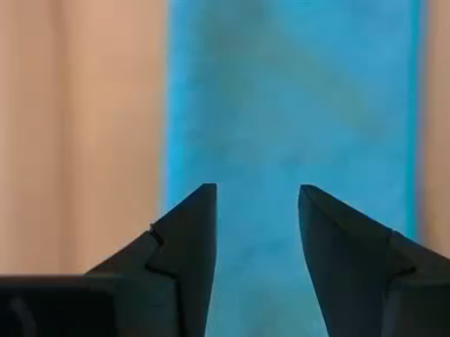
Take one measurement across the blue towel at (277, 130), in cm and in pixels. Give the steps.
Physical size ≈ 14.2 cm
Endpoints: (168, 127), (415, 134)
Size in the image = √((415 − 168)² + (134 − 127)²) = 247 px
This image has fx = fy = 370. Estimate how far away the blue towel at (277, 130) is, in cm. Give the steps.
Depth = focal length × physical size ÷ size in the image = 370 × 14.2 ÷ 247 = 21.3 cm
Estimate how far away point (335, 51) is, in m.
0.209
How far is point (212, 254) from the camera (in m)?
0.095
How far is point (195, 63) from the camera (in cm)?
20.3
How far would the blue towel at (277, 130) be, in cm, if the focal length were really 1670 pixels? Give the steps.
Depth = focal length × physical size ÷ size in the image = 1670 × 14.2 ÷ 247 = 96.0 cm
